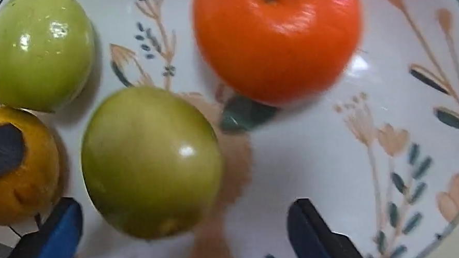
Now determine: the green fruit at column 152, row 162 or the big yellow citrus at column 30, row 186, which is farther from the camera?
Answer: big yellow citrus
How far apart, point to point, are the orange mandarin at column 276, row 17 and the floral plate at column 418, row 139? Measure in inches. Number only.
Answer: 3.3
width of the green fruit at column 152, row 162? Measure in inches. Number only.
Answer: 2.1
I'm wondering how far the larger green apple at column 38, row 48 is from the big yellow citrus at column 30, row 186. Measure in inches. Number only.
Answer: 2.5
